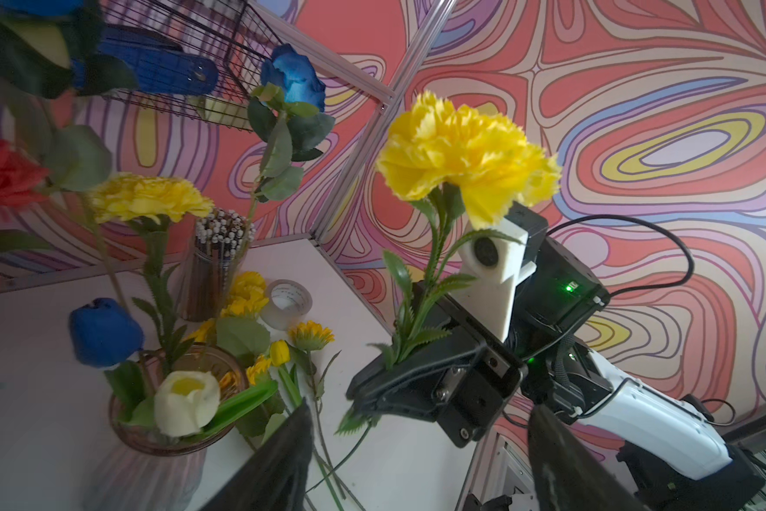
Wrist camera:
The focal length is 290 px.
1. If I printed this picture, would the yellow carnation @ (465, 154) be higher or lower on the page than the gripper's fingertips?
higher
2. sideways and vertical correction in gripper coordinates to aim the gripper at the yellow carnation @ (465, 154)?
1.6 cm to the right, then 7.3 cm up
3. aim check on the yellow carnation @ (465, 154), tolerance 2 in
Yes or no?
no
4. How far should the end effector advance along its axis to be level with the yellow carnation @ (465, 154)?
3.9 cm
